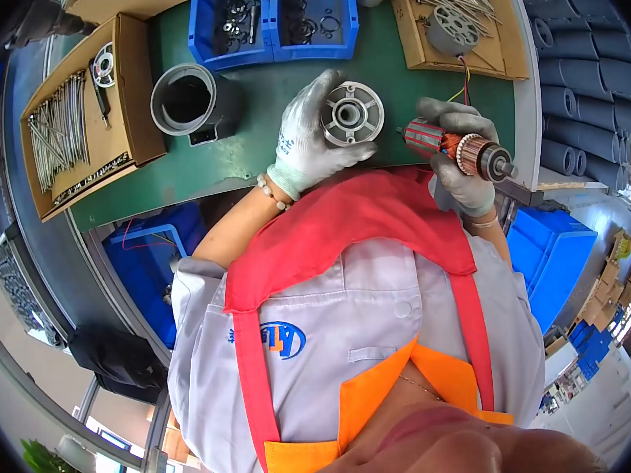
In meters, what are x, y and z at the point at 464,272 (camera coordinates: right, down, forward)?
(0.134, 0.032, 0.187)

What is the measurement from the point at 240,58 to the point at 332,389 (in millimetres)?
385

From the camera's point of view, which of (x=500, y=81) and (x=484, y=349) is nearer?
(x=484, y=349)

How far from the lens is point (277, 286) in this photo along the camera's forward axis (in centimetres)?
18.8

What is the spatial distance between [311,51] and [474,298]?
343 millimetres

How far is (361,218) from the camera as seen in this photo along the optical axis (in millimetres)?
233

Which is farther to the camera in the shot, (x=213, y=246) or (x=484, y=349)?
(x=213, y=246)

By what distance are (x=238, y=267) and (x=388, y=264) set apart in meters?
0.14

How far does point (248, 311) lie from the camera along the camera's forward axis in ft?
0.60

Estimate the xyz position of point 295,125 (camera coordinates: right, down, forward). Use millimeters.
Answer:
(-22, -120, 242)

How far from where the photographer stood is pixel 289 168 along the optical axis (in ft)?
0.91

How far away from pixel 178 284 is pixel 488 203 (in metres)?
0.41

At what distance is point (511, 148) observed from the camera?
13.97 inches

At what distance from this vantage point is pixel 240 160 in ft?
1.17

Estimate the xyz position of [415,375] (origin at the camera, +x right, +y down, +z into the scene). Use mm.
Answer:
(73, 102, 145)

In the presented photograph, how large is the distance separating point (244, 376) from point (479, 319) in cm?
19.8

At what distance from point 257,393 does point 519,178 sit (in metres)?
0.56

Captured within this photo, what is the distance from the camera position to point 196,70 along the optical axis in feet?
0.63

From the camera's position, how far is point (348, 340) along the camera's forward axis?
6.61 inches

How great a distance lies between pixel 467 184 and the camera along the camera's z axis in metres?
0.20

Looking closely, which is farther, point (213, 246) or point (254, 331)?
point (213, 246)
